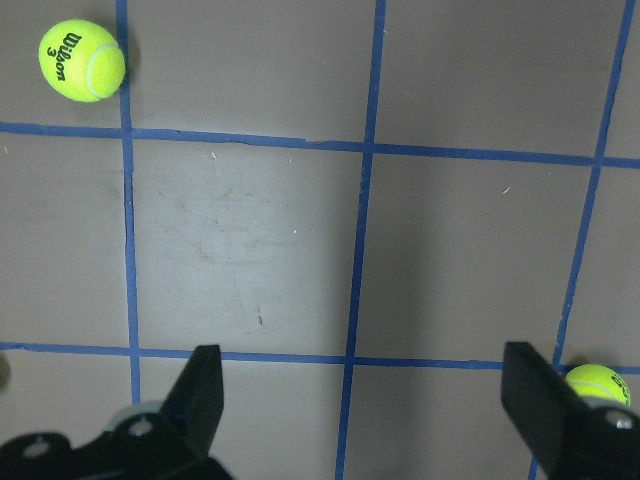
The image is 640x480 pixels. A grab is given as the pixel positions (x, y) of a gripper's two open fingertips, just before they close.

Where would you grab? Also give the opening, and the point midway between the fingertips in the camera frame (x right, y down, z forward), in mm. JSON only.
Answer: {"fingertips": [[80, 112], [92, 9]], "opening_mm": 88, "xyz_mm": [-212, -154, 408]}

